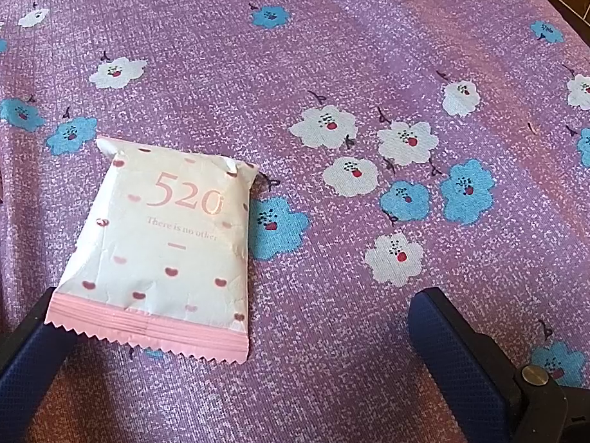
- Hey, how wide's the white packet near [154, 274]? Tell me briefly.
- The white packet near [154, 274] is approximately 4.9 cm in width.
- Is the purple flowered cloth near [429, 126] or is the white packet near [154, 274] the farther one from the camera? Answer in a sentence.
- In this photo, of the purple flowered cloth near [429, 126] and the white packet near [154, 274], the more distant one is the purple flowered cloth.
